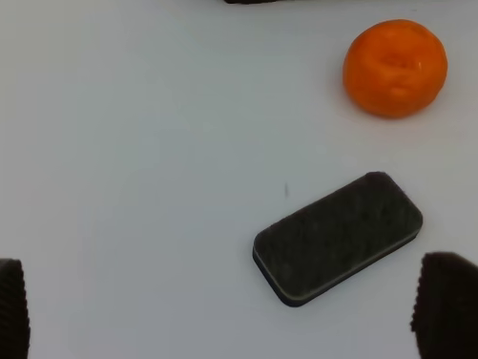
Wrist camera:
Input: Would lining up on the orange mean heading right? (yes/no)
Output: Yes
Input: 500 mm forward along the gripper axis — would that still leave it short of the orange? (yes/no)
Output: No
